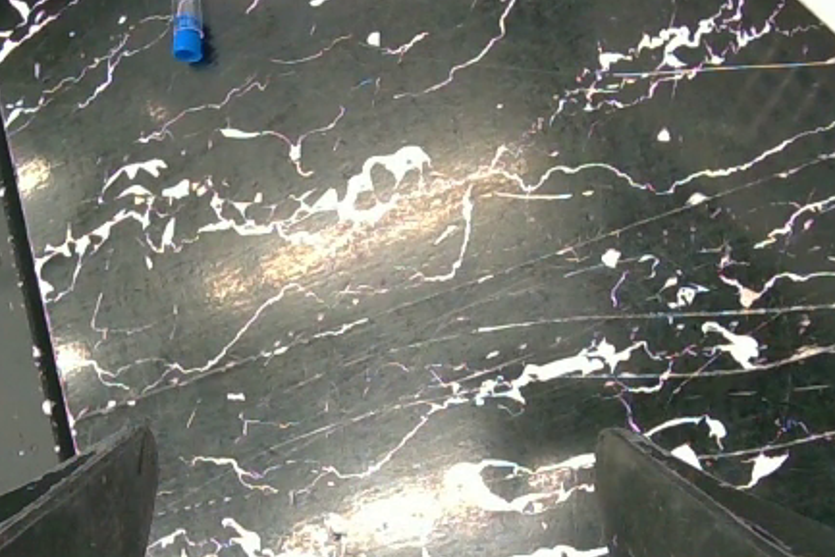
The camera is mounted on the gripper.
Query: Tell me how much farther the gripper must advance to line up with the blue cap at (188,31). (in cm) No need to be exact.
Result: 24 cm
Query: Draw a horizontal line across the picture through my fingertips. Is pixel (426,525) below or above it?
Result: Below
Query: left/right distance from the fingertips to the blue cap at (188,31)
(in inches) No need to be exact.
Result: Left by 3 in
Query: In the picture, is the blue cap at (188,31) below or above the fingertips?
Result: Above
